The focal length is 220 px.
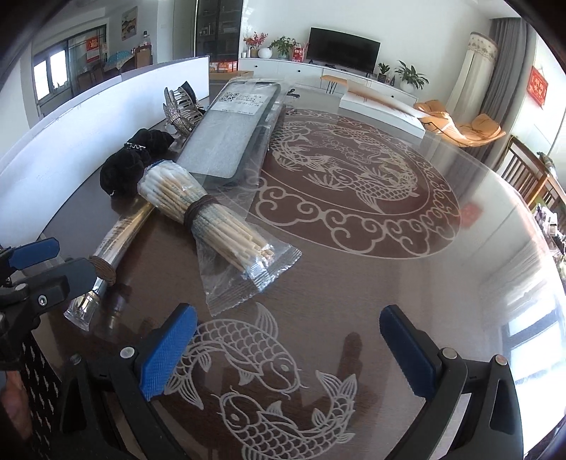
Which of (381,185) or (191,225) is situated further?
(381,185)

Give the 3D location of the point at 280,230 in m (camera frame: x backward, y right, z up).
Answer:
(-0.165, -0.005, 0.009)

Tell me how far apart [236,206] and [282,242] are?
5.2cm

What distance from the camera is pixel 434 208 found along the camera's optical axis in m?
0.214

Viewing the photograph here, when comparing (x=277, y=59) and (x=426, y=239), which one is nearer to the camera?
(x=426, y=239)

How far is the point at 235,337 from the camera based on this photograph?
114 millimetres

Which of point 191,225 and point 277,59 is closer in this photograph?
point 191,225

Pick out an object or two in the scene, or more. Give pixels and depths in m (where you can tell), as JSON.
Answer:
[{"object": "brown glass-topped table", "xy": [353, 247]}, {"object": "swabs", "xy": [212, 216], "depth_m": 0.131}]

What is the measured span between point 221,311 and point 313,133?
10.51 inches

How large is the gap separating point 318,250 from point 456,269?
142 mm

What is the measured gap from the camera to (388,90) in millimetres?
1936

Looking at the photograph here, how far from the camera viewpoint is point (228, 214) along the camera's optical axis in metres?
0.135

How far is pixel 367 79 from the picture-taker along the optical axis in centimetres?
192.9

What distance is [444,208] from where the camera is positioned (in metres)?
0.220

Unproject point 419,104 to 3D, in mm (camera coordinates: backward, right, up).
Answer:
(-1522, 1303, 1367)

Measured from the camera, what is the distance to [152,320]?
0.111 metres

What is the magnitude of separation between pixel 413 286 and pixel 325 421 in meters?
0.115

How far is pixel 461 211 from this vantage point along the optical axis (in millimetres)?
225
